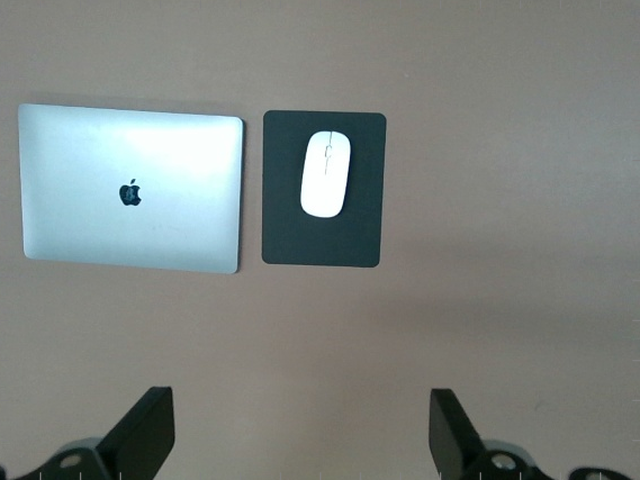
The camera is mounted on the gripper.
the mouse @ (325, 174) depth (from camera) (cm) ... 57
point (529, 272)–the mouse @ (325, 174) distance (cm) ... 32
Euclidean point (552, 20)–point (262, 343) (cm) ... 58
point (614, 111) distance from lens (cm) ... 57
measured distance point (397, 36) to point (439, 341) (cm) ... 42
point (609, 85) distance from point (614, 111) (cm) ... 3
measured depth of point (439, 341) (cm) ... 62
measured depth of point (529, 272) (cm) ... 60
